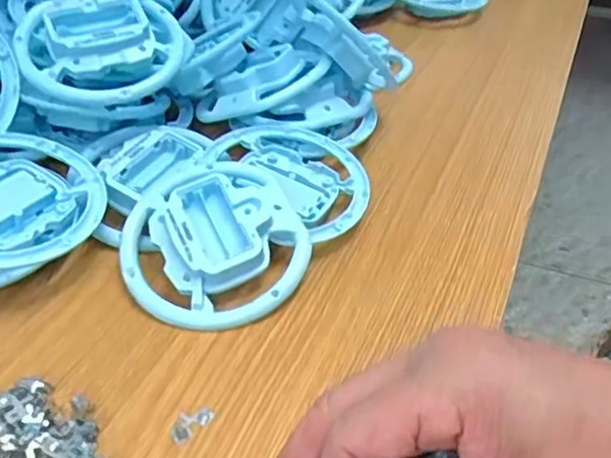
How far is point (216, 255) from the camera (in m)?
0.348
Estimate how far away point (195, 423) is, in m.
0.293
